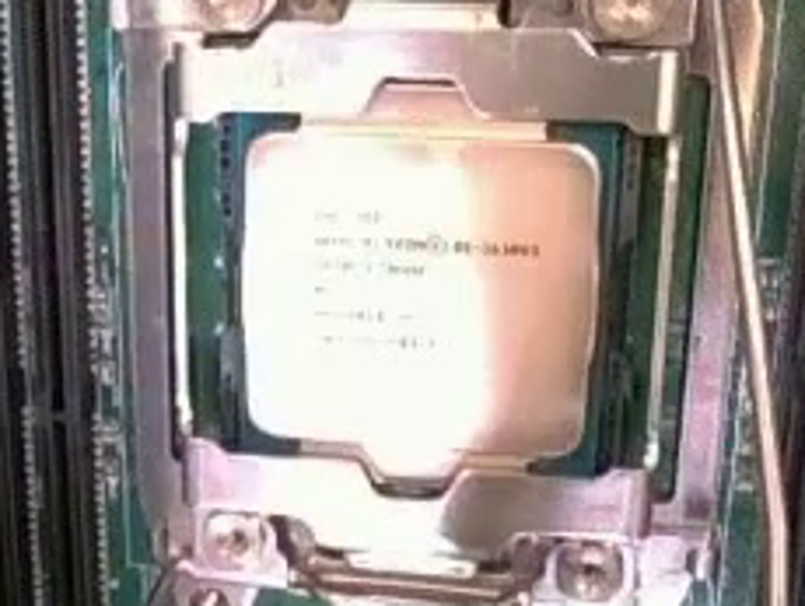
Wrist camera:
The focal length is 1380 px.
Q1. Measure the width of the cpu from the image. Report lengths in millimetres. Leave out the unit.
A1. 44

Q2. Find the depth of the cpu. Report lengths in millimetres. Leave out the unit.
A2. 167

